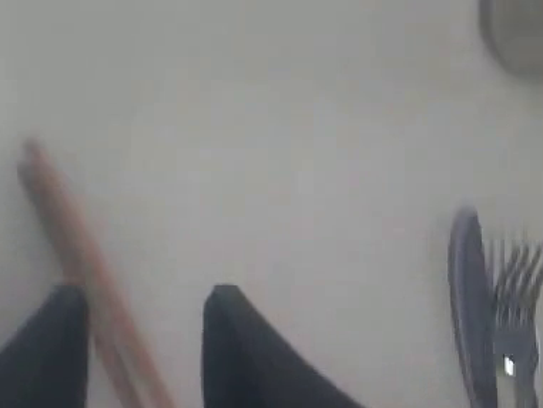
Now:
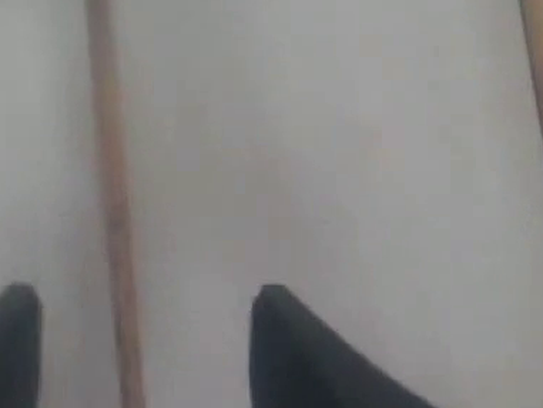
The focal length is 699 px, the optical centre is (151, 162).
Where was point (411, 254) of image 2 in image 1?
[357, 332]
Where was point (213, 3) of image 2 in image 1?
[288, 164]
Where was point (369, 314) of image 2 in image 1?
[327, 360]
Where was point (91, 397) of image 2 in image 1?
[165, 364]
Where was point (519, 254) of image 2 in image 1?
[412, 348]
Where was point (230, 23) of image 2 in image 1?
[294, 177]
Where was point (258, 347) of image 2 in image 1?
on the gripper
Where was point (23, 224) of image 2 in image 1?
[155, 253]
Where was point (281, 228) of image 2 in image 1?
[293, 297]
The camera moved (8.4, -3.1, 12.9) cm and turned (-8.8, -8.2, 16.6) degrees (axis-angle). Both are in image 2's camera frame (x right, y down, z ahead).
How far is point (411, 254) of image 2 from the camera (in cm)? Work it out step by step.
In image 1: (357, 332)
Lens distortion: small
Corrected for the turn = (357, 332) rotated by (8.8, 8.2, -16.6) degrees = (492, 147)
Disparity in y = 147 - 254 = -107 px
Pixels from centre = 147 - 162 = -15 px
Depth = (focal length * move down - pixels from centre * move ahead) / disparity = (699 * (-3.1) - (-15) * 12.9) / (-107) = (-2166.9 - (-193.5)) / (-107) = -1973.4 / (-107) = 18.4 cm
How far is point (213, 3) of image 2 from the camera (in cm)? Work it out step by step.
In image 1: (288, 164)
Lens distortion: small
Corrected for the turn = (288, 164) rotated by (8.8, 8.2, -16.6) degrees = (376, -2)
Disparity in x = 376 - 213 = 163 px
Pixels from centre = 376 - 151 = 225 px
Depth = (focal length * move right - pixels from centre * move ahead) / disparity = (699 * 8.4 - 225 * 12.9) / 163 = (5871.6 - 2902.5) / 163 = 2969.1 / 163 = 18.2 cm
